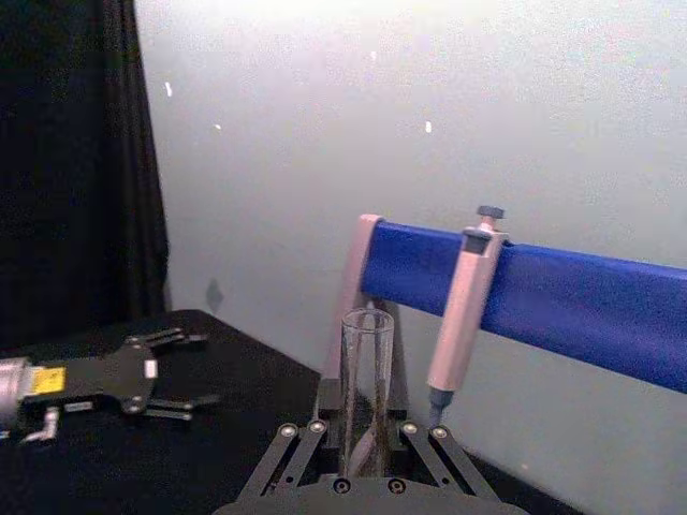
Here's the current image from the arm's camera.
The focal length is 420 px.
Input: Can you tell how far the spot at <196, 394> is from the camera?
Output: 58.7 cm.
Input: What's the straight distance from the spot at <196, 394> over to the spot at <620, 468>?
Output: It's about 50.0 cm.
Input: How far away from the viewer does the spot at <620, 468> sit?
Output: Roughly 38.2 cm from the viewpoint.
Input: depth of the spot at <284, 227>
Output: 66.9 cm from the camera.
